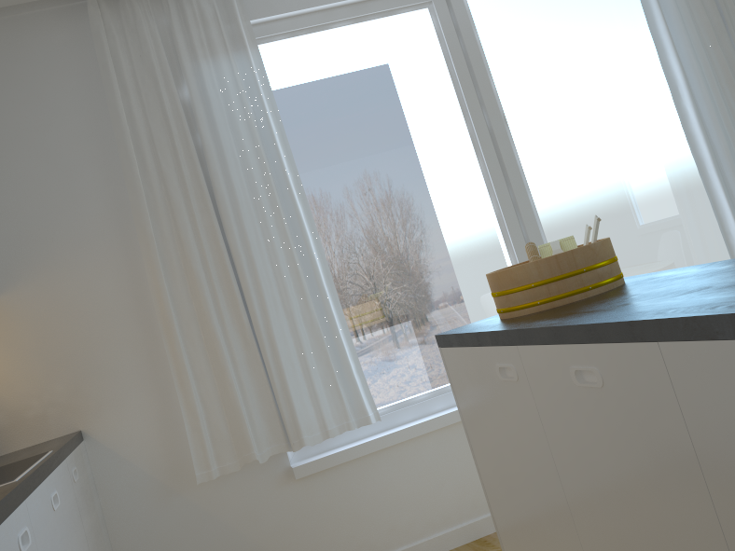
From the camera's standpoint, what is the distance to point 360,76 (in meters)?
3.83

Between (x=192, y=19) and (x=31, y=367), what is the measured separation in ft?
5.28

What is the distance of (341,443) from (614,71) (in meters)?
2.28

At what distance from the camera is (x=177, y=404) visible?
3414 mm

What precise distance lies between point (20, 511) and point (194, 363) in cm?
150

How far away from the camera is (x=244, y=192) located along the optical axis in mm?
3473

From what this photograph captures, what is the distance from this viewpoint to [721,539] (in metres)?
1.47

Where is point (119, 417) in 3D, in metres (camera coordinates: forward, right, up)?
(3.36, -1.00, -0.57)

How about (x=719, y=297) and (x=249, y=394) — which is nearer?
(x=719, y=297)

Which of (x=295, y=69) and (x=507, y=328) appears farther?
(x=295, y=69)

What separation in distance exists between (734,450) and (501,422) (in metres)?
0.97

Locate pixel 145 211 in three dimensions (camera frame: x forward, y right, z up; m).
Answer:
(3.38, -0.92, 0.27)

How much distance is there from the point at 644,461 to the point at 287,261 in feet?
6.83

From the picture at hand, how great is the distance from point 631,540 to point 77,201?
8.29 feet

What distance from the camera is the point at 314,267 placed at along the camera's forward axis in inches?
138

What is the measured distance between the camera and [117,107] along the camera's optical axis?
3.39 metres

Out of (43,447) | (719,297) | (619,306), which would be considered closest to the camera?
(719,297)

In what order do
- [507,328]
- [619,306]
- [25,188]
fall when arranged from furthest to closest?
[25,188] → [507,328] → [619,306]

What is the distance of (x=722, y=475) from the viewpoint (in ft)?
4.61

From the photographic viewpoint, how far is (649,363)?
151 cm

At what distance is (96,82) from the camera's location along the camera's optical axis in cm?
345

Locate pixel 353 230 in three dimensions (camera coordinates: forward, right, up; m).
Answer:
(3.75, -0.06, 0.20)
